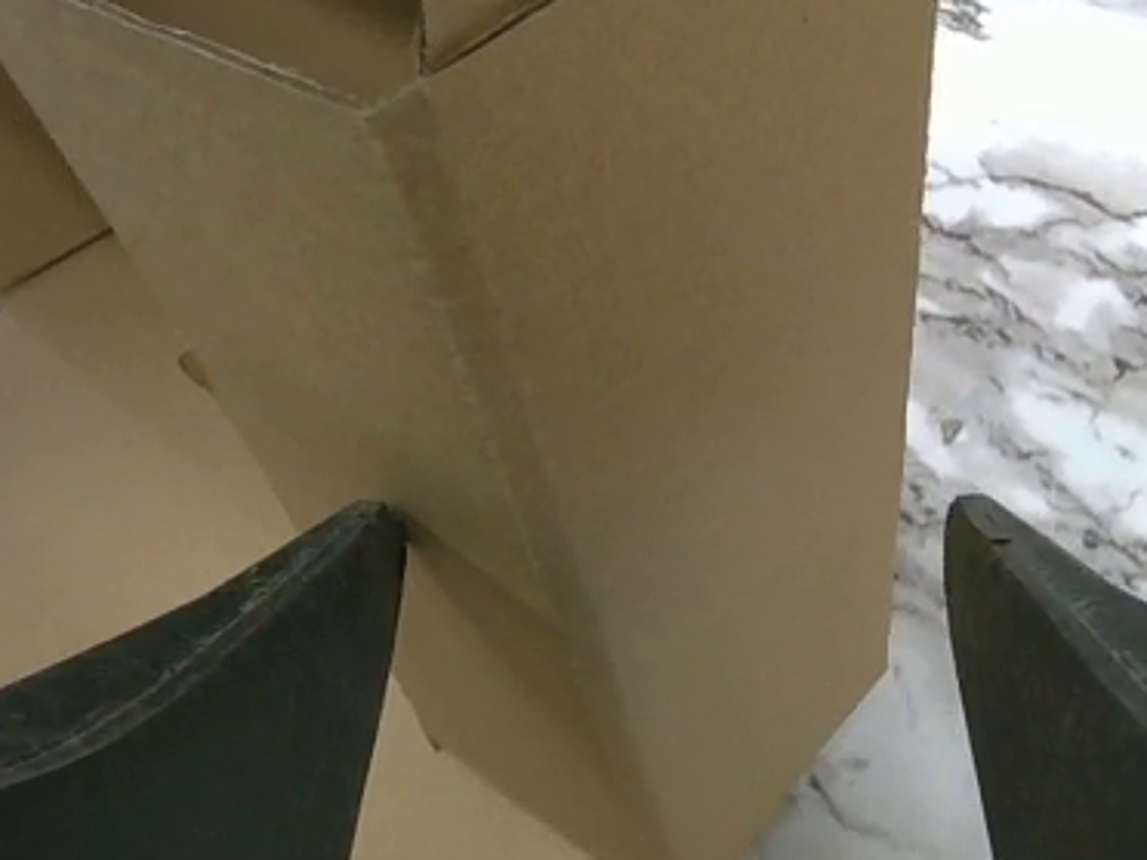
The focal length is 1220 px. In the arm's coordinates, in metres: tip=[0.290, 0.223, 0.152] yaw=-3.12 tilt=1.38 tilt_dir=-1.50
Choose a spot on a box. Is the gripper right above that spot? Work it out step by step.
Box: pixel (411, 84)
Going straight down, the gripper lands at: (668, 530)
Gap right in the image ≈ -0.001 m
Gap up in the image ≈ 0.008 m
Image right, in the arm's axes = (cos(yaw), sin(yaw)) = (cos(-3.12), sin(-3.12)) = (-1.000, -0.022)
Image up, in the arm's axes = (-sin(yaw), cos(yaw)) = (0.022, -1.000)
Move = gap right × image right + gap up × image up = -0.001 × (-1.000, -0.022) + 0.008 × (0.022, -1.000) = (0.001, -0.008) m
New position = tip + move = (0.290, 0.223) + (0.001, -0.008) = (0.291, 0.215) m
Length of the move = √(0.001² + (-0.008)²) = 0.008 m
Lined up (within 0.02 m)? 0.008 < 0.02, so yes
